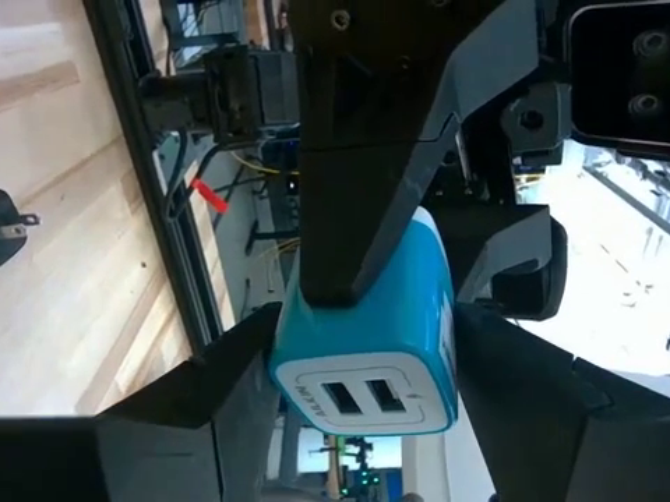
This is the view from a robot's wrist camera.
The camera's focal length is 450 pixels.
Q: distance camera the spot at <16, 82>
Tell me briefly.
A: Maybe 0.9 ft.
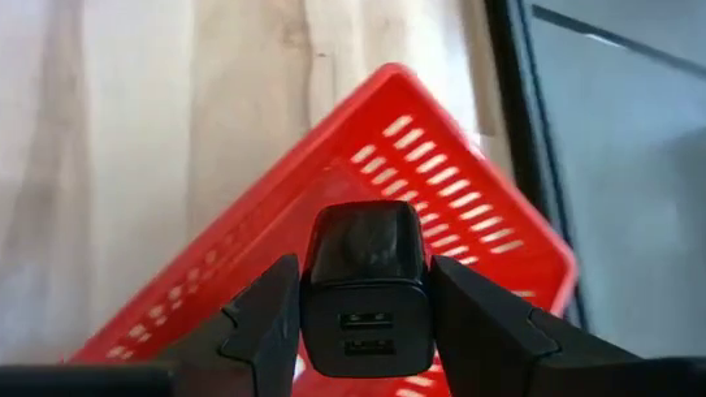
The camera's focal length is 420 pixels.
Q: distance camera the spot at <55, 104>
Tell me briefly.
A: Maybe 0.5 ft.
